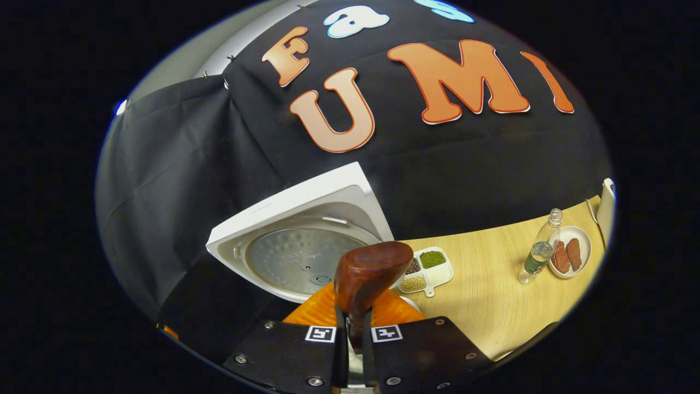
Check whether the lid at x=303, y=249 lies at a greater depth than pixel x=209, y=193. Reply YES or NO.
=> NO
